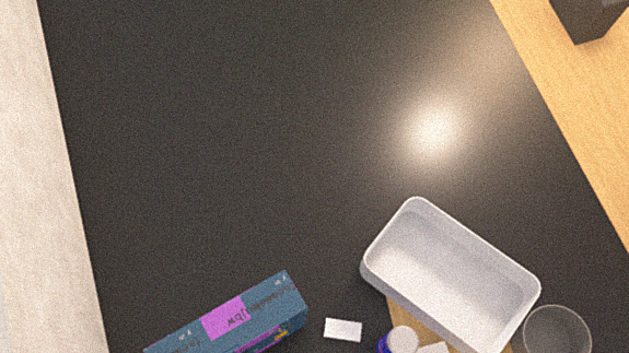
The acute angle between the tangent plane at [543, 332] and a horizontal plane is 0°.
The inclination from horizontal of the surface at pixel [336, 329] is 0°.
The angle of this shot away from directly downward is 25°.
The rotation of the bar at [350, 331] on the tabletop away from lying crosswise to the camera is 7°.
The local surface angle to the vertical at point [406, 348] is 89°.
